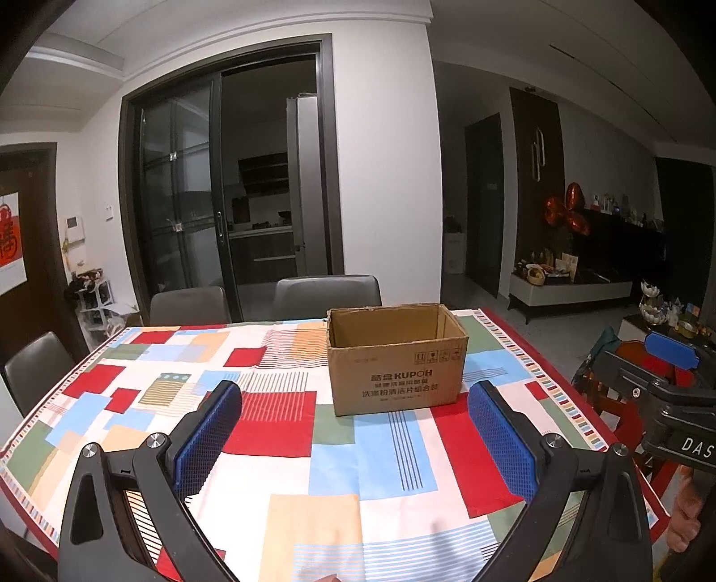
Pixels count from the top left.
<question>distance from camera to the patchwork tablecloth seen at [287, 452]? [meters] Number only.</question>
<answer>0.391</answer>
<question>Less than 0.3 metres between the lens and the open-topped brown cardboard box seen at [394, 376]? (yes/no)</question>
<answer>no</answer>
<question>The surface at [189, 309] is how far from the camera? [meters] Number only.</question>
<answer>0.893</answer>
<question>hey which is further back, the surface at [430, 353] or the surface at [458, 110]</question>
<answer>surface at [458, 110]</answer>
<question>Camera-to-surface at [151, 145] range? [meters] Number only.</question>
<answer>1.283</answer>
